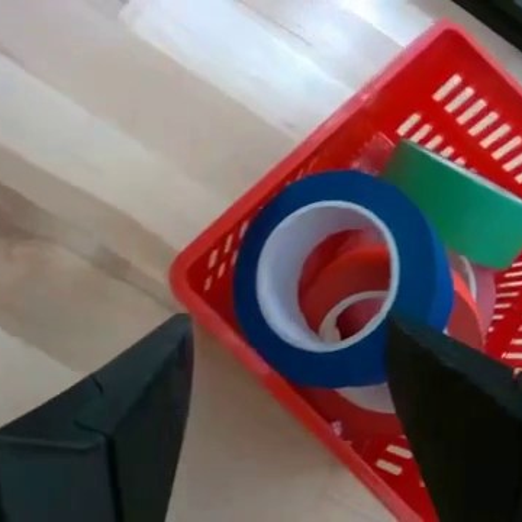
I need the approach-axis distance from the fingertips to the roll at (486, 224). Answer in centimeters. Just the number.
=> 5.8
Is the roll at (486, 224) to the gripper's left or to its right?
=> right
